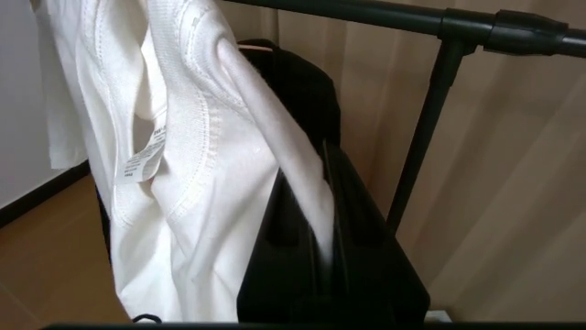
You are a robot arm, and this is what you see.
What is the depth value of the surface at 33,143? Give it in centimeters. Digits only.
161.8
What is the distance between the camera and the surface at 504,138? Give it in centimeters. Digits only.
66.3
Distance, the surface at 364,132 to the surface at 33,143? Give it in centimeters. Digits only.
182.8
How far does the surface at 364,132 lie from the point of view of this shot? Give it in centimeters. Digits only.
80.1
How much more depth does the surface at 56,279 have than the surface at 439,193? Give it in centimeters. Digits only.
38.1
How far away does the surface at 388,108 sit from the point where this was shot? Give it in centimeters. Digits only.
72.2
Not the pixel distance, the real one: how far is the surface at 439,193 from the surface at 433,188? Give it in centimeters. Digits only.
2.5
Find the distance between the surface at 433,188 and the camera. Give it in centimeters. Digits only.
84.5
